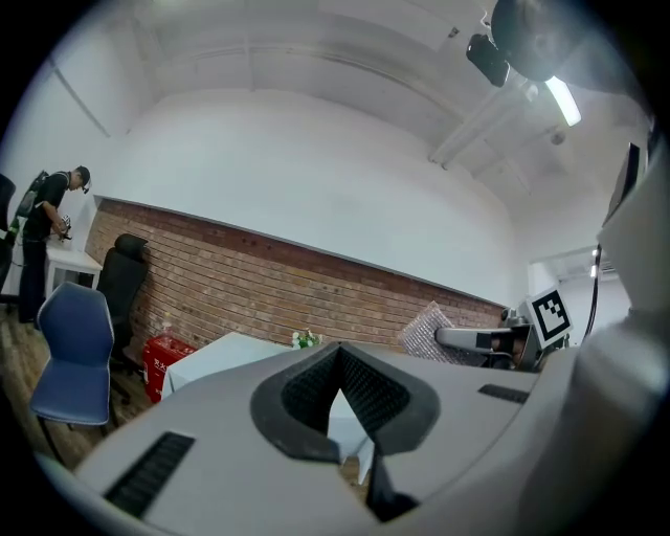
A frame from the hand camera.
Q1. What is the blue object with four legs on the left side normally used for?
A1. It is a chair, normally used for sitting on.

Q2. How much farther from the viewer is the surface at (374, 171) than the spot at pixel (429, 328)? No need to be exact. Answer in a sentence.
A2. Compared with the spot at pixel (429, 328), the surface at (374, 171) is farther from the lens by 943 mm.

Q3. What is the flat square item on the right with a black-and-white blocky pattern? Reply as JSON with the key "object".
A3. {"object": "fiducial marker"}

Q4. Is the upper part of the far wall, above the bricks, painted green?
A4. No, it's white.

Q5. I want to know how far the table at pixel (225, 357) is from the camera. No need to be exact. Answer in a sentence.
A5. Seen from the camera, the table at pixel (225, 357) lies at a depth of 567 mm.

